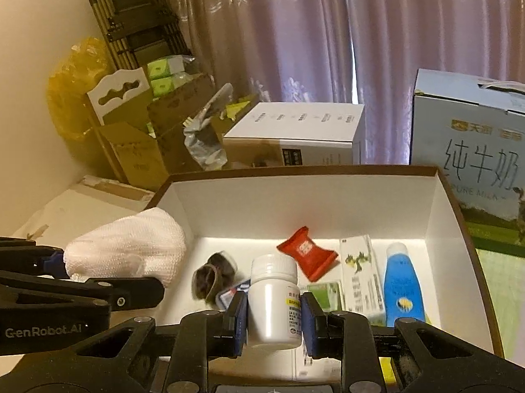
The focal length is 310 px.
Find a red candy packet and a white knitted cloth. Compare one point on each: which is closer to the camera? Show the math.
Red candy packet: pixel (315, 261), depth ≈ 37.8 cm
White knitted cloth: pixel (144, 244), depth ≈ 17.8 cm
Compare the depths: 17.8 < 37.8
Closer: white knitted cloth
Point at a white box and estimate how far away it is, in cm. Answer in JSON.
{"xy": [275, 134], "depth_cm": 40.2}
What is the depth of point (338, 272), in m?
0.38
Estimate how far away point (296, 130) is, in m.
0.40
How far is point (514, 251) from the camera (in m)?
0.33
